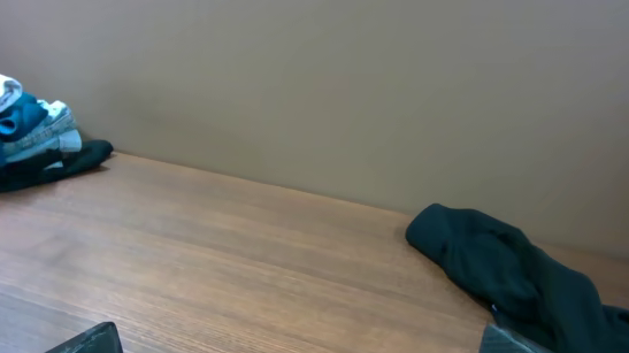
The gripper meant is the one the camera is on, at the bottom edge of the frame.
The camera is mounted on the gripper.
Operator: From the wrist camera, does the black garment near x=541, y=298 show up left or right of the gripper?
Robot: right
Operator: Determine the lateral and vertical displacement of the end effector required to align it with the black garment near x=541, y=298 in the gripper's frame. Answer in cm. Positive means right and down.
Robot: [22.7, 16.3]
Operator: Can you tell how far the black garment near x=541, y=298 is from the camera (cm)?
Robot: 36.5
